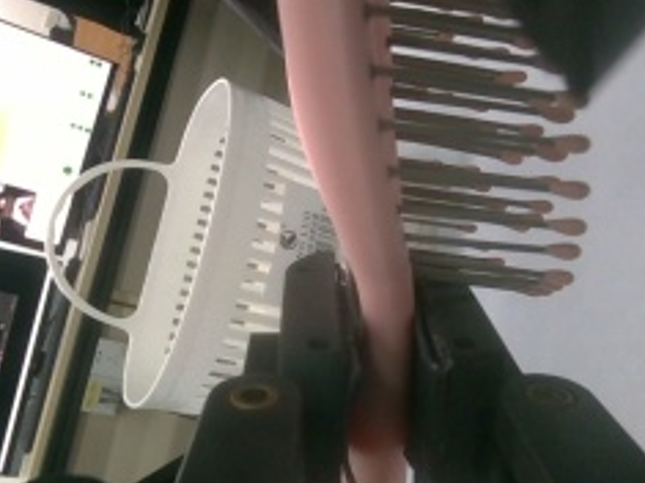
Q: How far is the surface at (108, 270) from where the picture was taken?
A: The camera's distance to the surface at (108, 270) comes out to 1.40m.
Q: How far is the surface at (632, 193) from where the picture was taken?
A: The camera's distance to the surface at (632, 193) comes out to 0.18m.
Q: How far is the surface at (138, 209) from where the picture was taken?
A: The camera's distance to the surface at (138, 209) comes out to 1.45m.
